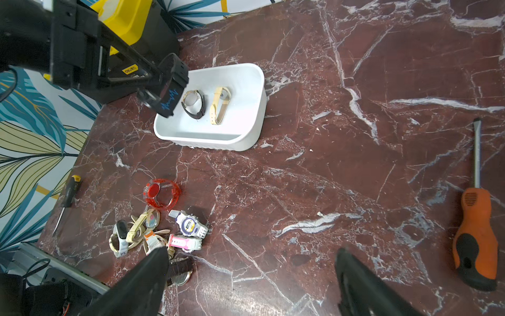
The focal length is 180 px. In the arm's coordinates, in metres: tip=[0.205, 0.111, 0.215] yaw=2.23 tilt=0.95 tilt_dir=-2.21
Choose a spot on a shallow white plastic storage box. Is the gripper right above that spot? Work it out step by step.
Shallow white plastic storage box: pixel (218, 143)
Where the gripper would land: (295, 249)
Offset right in the image ≈ -0.107 m
Offset up in the image ≈ 0.154 m
Image right, in the arm's axes = (cos(yaw), sin(yaw)) = (cos(2.23), sin(2.23)) = (-0.612, 0.790)
Image up, in the arm's axes = (-sin(yaw), cos(yaw)) = (-0.790, -0.612)
Move = offset right × image right + offset up × image up = -0.107 × (-0.612, 0.790) + 0.154 × (-0.790, -0.612) = (-0.056, -0.179) m
Goal = tip + move = (0.205, 0.111) + (-0.056, -0.179) = (0.149, -0.068) m
Distance to move = √((-0.056)² + (-0.179)²) = 0.188 m
Lined up (within 0.02 m)? 0.188 ≥ 0.02, so no
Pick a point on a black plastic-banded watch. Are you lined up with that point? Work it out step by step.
Black plastic-banded watch: pixel (175, 90)
Where the gripper would land: (295, 249)
Offset right in the image ≈ -0.113 m
Offset up in the image ≈ 0.171 m
Image right, in the arm's axes = (cos(yaw), sin(yaw)) = (cos(2.23), sin(2.23)) = (-0.612, 0.790)
Image up, in the arm's axes = (-sin(yaw), cos(yaw)) = (-0.790, -0.612)
Move = offset right × image right + offset up × image up = -0.113 × (-0.612, 0.790) + 0.171 × (-0.790, -0.612) = (-0.066, -0.194) m
Goal = tip + move = (0.205, 0.111) + (-0.066, -0.194) = (0.139, -0.083) m
Distance to move = √((-0.066)² + (-0.194)²) = 0.205 m
Lined up (within 0.02 m)? 0.205 ≥ 0.02, so no
